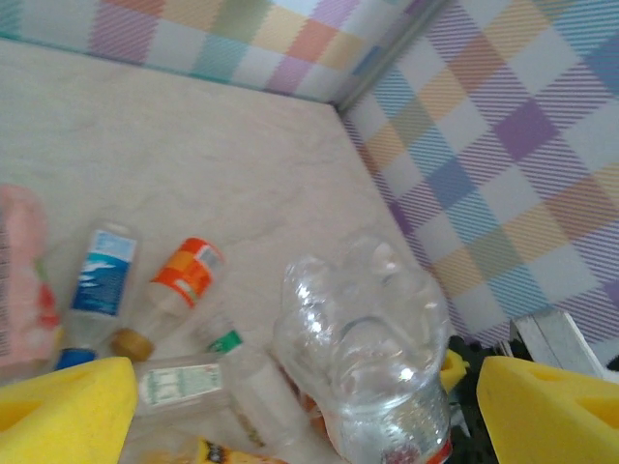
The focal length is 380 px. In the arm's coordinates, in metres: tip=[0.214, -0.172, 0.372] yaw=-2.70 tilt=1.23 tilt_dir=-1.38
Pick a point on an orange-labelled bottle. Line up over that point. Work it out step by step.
Orange-labelled bottle: at (185, 275)
Spot straight below the gripper: below the image
Offset right in the image ≈ 0.040 m
Offset up in the image ≈ 0.202 m
Image right, in the arm's axes = (cos(yaw), sin(yaw)) = (cos(-2.70), sin(-2.70)) = (-0.904, -0.427)
Image up, in the arm's axes = (-sin(yaw), cos(yaw)) = (0.427, -0.904)
Move = offset right × image right + offset up × image up = 0.040 × (-0.904, -0.427) + 0.202 × (0.427, -0.904) = (0.050, -0.200) m
Goal = tip + move = (0.214, -0.172) + (0.050, -0.200) = (0.264, -0.372) m
Length of the move = √(0.050² + (-0.200)²) = 0.206 m
Lined up before moving (within 0.02 m)? 0.206 ≥ 0.02, so no
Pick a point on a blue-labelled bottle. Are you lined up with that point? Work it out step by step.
Blue-labelled bottle: at (102, 280)
Spot straight below the gripper: below the image
Offset right in the image ≈ -0.036 m
Offset up in the image ≈ 0.169 m
Image right, in the arm's axes = (cos(yaw), sin(yaw)) = (cos(-2.70), sin(-2.70)) = (-0.904, -0.427)
Image up, in the arm's axes = (-sin(yaw), cos(yaw)) = (0.427, -0.904)
Move = offset right × image right + offset up × image up = -0.036 × (-0.904, -0.427) + 0.169 × (0.427, -0.904) = (0.105, -0.137) m
Goal = tip + move = (0.214, -0.172) + (0.105, -0.137) = (0.319, -0.309) m
Length of the move = √(0.105² + (-0.137)²) = 0.173 m
Lined up (within 0.02 m)? 0.173 ≥ 0.02, so no
